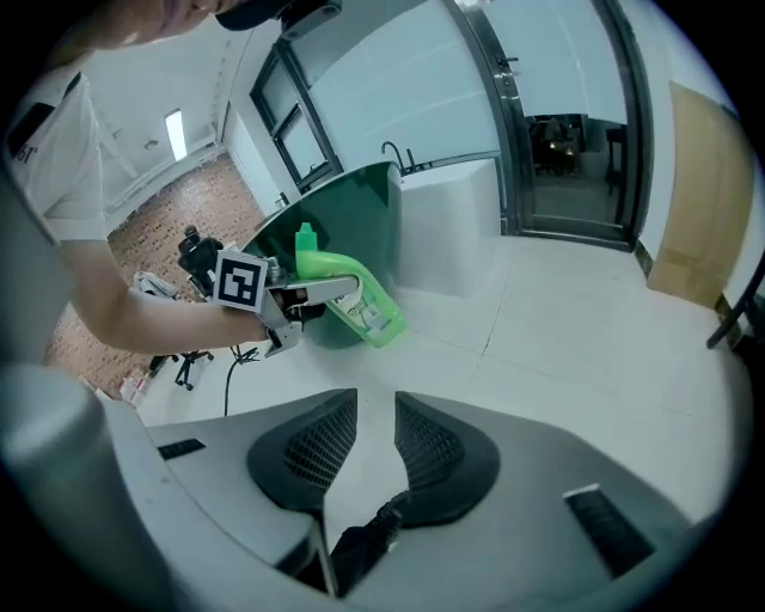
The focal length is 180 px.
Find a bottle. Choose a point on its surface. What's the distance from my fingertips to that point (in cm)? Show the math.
Where the fingertips would meet: pixel (368, 387), depth ~ 10.7 cm
Bottle: pixel (373, 316), depth ~ 28.8 cm
Forward = object depth - fingertip depth = 28.8 - 10.7 = 18.1 cm
Right of the fingertips ~ -0.4 cm
Down from the fingertips ~ -3.2 cm
Straight-line distance = sqrt(forward**2 + right**2 + down**2) = sqrt(18.1**2 + (-0.4)**2 + (-3.2)**2) = 18.4 cm
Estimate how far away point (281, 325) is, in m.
0.25
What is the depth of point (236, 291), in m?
0.19
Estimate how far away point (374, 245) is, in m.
0.46
